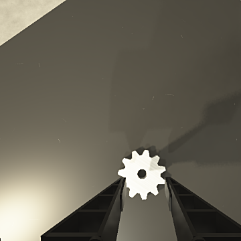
[request] How far does the TCP still need to travel forward to reach the level of the gear seen at 146,181?
[reply] Around 0.027 meters
[request] How far does the gear seen at 146,181 sit to either side of the jaws?
[reply] Right: 0.001 meters
